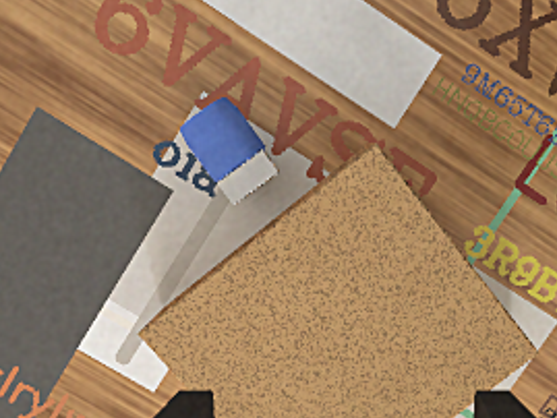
Depth reading at the spot at 137,385? No need to be exact. Spell it out. Answer: Two hundred thirty-eight millimetres.
Does the camera see the spot at 5,139 from a shorter distance than the box @ 340,334? True or false? Answer: False.
depth of the plug @ 228,150
No need to be exact. Spell it out. Answer: Two hundred seven millimetres.
Depth reading at the spot at 129,106? No need to be exact. Spell it out. Answer: Two hundred twenty-five millimetres.
Tell me the distance from the viewpoint to the spot at 481,315. No need to be exact. Spell it out. Answer: One hundred ninety-one millimetres.
The spot at 48,226 is how far from the camera? No need to be exact. Spell it out. Answer: Two hundred thirty-three millimetres.
At what distance from the camera does the spot at 179,116 appear? No need to be exact. Spell it out. Answer: Two hundred twenty-four millimetres.
distance from the plug @ 228,150 to the box @ 340,334? No need to be exact. Spell it out. Answer: Seventy-eight millimetres.
